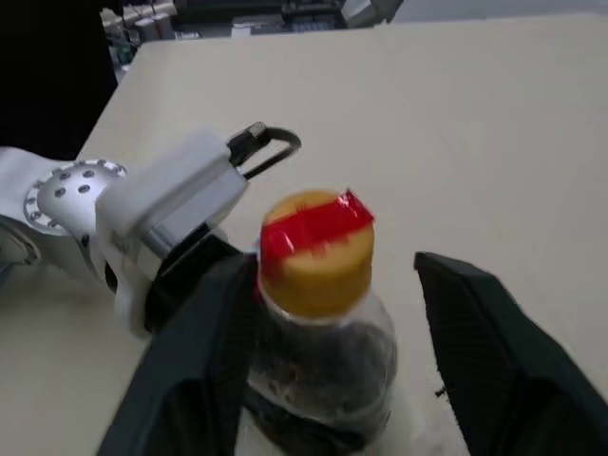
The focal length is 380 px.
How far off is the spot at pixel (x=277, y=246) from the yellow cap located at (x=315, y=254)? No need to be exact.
1 centimetre
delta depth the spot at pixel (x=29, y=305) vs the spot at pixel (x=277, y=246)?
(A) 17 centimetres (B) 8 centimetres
(A)
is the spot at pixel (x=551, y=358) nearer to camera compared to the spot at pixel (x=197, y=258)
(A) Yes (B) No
(A)
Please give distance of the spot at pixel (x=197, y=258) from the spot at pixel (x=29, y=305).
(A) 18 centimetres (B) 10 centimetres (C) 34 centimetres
(A)
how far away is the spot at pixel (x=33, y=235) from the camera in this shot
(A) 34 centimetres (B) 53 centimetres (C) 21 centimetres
(C)
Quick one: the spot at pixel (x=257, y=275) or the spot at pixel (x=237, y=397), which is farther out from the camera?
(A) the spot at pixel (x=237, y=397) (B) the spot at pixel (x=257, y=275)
(B)
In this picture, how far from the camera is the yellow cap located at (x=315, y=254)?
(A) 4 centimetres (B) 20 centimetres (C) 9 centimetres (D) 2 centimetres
(C)
